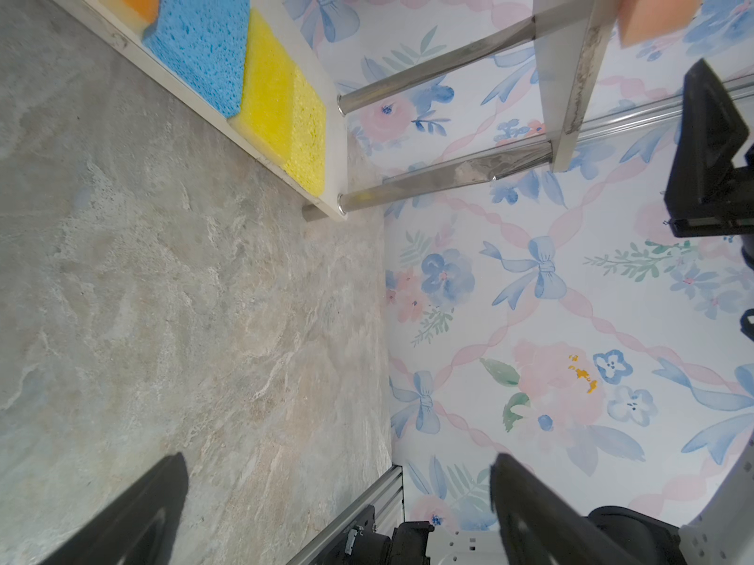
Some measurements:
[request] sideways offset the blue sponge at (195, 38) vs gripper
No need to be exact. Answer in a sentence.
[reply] The left/right gap between the gripper fingers and the blue sponge at (195, 38) measures 10 centimeters to the left.
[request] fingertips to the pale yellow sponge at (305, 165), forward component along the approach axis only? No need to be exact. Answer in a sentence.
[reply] The along-axis distance from the fingertips to the pale yellow sponge at (305, 165) works out to 33 centimeters.
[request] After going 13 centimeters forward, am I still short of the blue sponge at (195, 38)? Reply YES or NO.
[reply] YES
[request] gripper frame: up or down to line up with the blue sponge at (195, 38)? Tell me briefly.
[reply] Go up.
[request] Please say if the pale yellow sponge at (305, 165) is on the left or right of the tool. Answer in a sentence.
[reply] Aligning the TCP with the pale yellow sponge at (305, 165) requires a shift to the left.
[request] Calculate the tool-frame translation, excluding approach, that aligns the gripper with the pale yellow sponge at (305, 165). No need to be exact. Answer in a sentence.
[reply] It's 3 centimeters to the left and 4 centimeters up in the gripper's frame.
